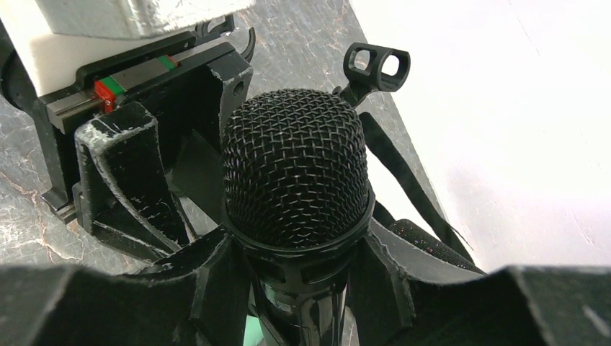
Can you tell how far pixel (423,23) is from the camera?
The distance from the camera to pixel (423,23) is 23.6 in.

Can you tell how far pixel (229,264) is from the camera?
The distance from the camera to pixel (229,264) is 3.7 in.

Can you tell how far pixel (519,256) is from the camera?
The distance from the camera to pixel (519,256) is 21.2 in.

